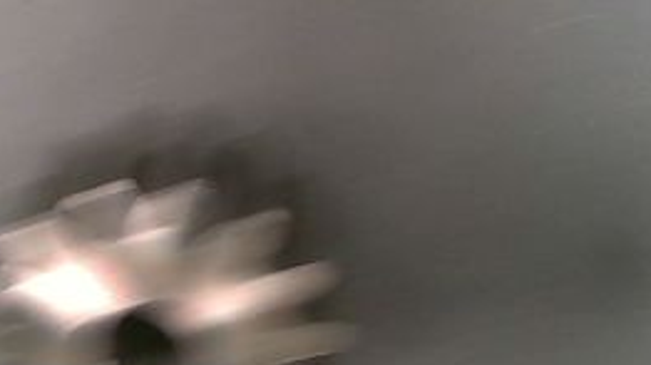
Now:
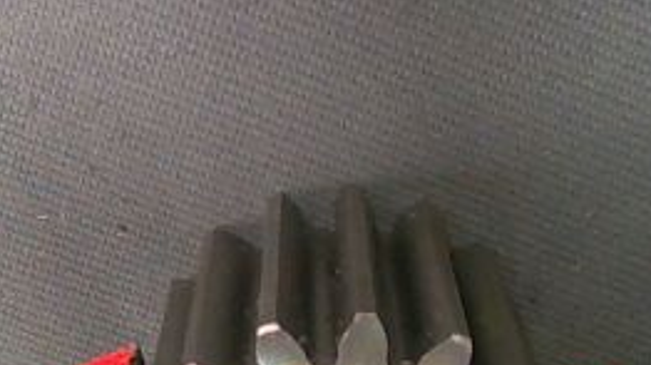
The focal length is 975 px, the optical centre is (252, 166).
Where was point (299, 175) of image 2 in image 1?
moved
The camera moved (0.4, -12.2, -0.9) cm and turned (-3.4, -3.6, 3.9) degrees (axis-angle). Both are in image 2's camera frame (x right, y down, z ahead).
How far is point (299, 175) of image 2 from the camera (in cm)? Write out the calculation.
Match in image 1: it moved, so can't triangulate
Estimated depth ≈ 10.8 cm
